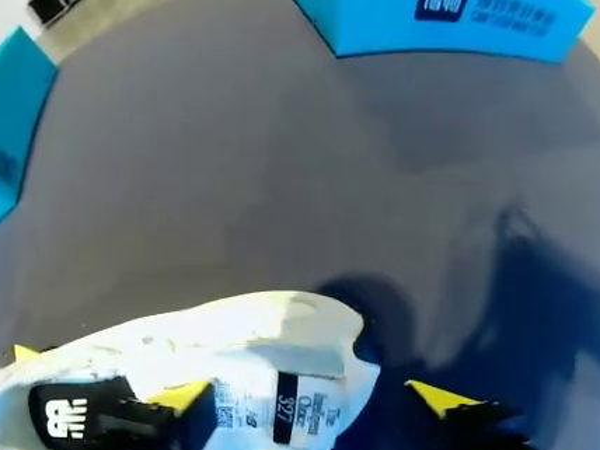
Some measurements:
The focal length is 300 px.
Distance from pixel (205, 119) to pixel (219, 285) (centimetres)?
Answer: 14.8 centimetres
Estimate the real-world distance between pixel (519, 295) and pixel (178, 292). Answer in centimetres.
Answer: 25.3 centimetres
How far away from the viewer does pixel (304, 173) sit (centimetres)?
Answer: 21.6 centimetres
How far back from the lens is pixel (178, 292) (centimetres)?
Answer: 19.3 centimetres
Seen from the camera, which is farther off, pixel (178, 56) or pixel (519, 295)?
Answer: pixel (178, 56)
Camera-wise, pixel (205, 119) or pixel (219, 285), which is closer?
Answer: pixel (219, 285)
